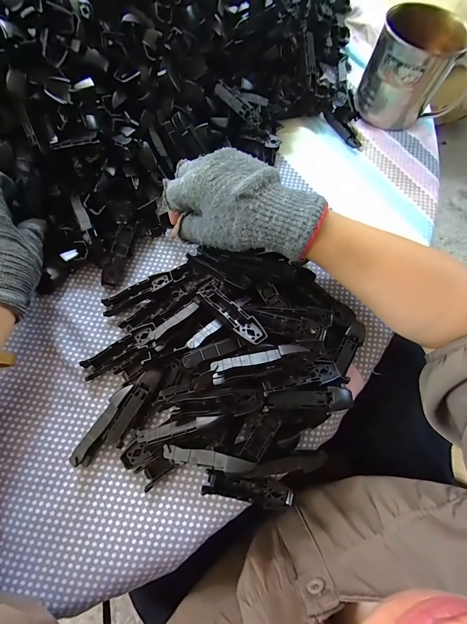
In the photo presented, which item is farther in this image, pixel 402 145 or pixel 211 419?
pixel 402 145

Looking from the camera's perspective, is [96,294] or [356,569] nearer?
[356,569]

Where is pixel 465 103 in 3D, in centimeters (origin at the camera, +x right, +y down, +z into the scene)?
(113.5, -102.0, 148.7)

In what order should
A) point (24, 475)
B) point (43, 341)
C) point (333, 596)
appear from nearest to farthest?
point (333, 596)
point (24, 475)
point (43, 341)

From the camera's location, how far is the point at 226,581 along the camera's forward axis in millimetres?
248

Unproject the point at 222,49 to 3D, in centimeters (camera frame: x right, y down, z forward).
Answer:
(-1.2, -28.2, 32.6)

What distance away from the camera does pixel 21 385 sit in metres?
0.259

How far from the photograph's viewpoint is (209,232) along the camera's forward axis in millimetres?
261

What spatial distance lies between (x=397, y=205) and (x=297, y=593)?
380 mm

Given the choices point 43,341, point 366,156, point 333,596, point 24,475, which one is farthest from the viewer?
point 366,156

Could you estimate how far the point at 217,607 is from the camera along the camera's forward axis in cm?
22.9

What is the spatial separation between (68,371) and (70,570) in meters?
0.143

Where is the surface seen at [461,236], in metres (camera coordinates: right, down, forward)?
(1.047, -0.347, 1.397)

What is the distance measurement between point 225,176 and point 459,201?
1.635m

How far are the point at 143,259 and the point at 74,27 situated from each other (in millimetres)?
207

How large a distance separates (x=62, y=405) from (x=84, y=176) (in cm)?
20.8

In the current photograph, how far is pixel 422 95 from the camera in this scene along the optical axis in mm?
356

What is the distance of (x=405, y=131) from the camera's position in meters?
0.395

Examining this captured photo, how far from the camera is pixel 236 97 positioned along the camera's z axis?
1.101 ft

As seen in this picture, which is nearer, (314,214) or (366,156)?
(314,214)

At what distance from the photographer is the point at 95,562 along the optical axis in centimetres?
21.8

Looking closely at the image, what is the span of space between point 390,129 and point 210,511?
47.7cm

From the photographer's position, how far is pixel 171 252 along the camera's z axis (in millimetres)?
312
